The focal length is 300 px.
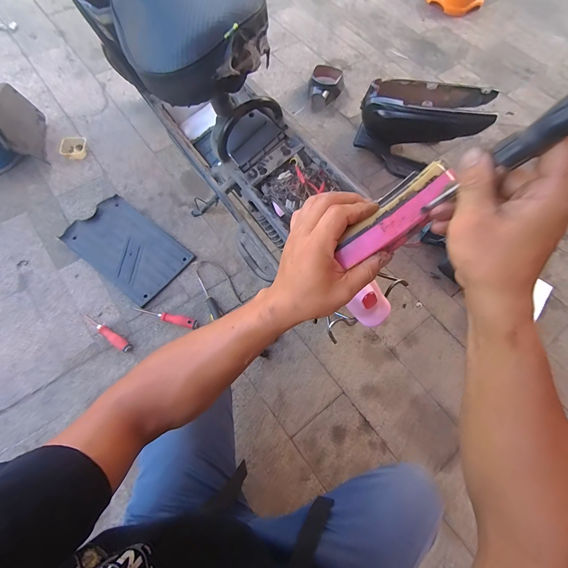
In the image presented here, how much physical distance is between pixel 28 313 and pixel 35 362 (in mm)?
157

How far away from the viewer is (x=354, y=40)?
1509mm

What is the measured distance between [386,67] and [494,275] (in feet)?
5.368

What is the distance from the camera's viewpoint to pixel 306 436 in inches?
32.09

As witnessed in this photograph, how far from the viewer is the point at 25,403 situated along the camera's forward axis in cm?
80.5

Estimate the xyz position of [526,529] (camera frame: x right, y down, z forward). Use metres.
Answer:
(0.171, 0.173, 0.212)

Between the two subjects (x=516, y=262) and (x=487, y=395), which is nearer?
(x=516, y=262)

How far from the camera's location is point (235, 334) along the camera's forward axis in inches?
11.67

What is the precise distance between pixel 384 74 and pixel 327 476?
5.423 feet

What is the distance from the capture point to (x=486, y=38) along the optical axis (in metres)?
1.549

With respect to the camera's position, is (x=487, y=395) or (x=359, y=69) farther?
(x=359, y=69)

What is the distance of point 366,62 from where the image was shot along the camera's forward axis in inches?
56.86

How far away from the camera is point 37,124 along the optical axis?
1.134 meters

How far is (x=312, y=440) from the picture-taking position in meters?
0.812

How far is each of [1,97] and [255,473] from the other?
4.929 ft

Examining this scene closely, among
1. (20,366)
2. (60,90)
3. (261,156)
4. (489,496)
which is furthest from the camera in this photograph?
(60,90)

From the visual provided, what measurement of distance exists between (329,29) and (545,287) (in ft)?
5.143

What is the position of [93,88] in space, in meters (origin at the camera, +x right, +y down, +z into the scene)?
(-0.819, -0.842, 1.296)

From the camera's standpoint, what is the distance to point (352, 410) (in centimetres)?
84.8

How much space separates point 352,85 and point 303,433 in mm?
1456

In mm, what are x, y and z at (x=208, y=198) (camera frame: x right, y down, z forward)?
(-277, -316, 1107)

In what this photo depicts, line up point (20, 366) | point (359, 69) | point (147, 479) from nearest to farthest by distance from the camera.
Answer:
point (147, 479) → point (20, 366) → point (359, 69)
